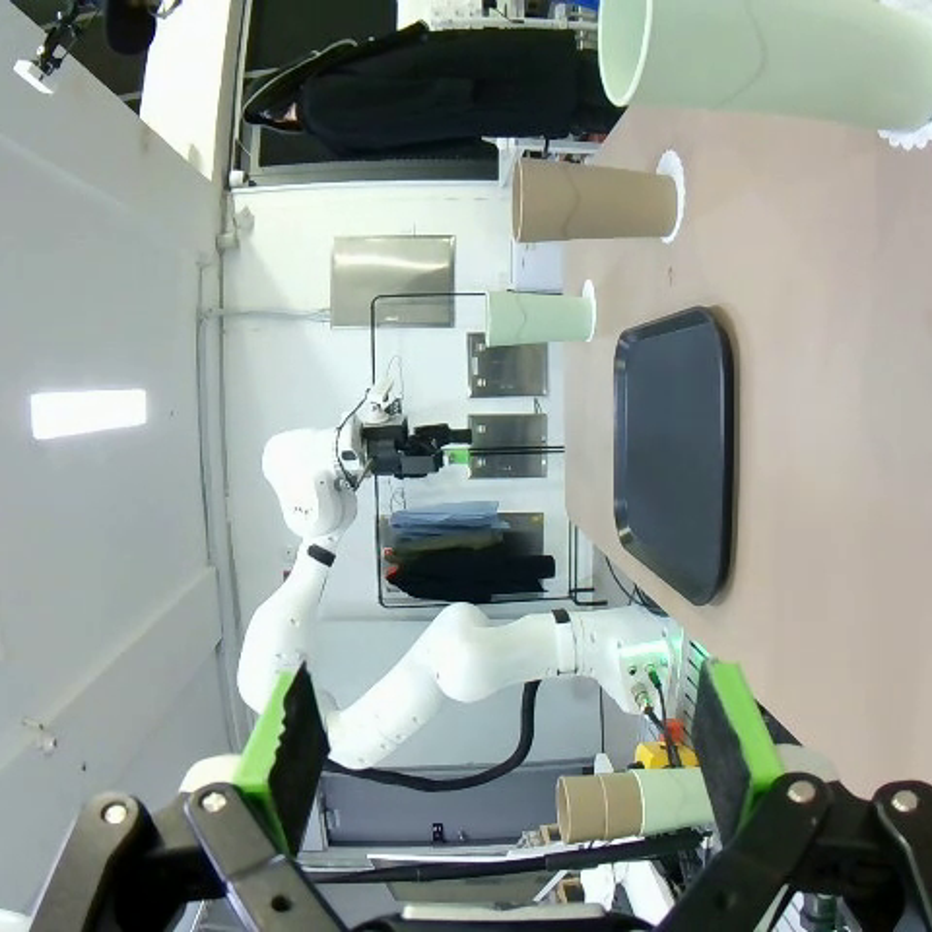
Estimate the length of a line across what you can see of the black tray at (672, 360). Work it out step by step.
Physical size ≈ 26.4 cm
Opposite edges: (673, 315), (673, 587)
Apparent size = 587 − 315 = 272 px
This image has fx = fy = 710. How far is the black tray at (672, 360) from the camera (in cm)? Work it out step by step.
Depth = focal length × physical size ÷ apparent size = 710 × 26.4 ÷ 272 = 68.9 cm
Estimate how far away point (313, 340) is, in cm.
431.9
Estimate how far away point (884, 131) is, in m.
0.31
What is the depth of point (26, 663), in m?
1.98
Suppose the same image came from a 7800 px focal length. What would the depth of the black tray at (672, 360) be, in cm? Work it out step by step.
Depth = focal length × physical size ÷ apparent size = 7800 × 26.4 ÷ 272 = 757.1 cm
